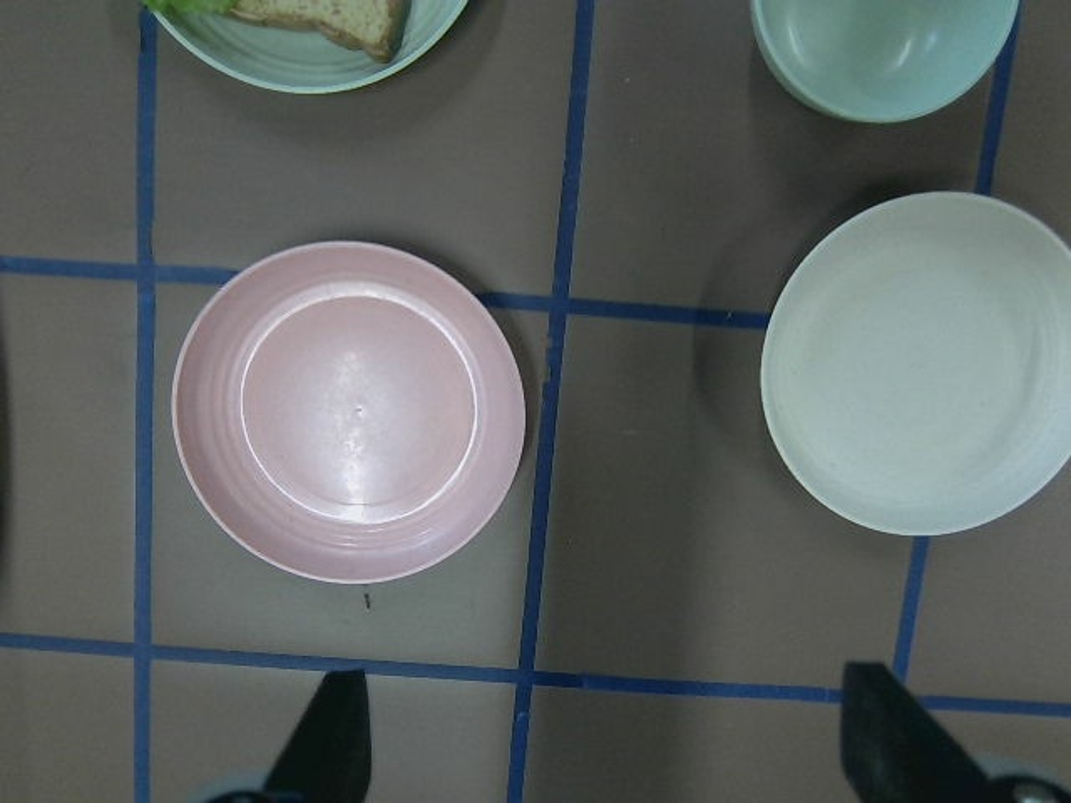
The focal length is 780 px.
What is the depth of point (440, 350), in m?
0.466
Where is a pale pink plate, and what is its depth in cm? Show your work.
Position in the image: (347, 400)
Opposite edges: (223, 288), (472, 536)
Span in the image = sqrt((472 - 223)^2 + (536 - 288)^2) = 351 px
Actual span ≈ 20.4 cm
Depth = focal length * actual span / span in the image = 780 * 20.4 / 351 = 45.3 cm
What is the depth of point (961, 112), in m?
0.450
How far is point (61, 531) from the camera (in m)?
0.482
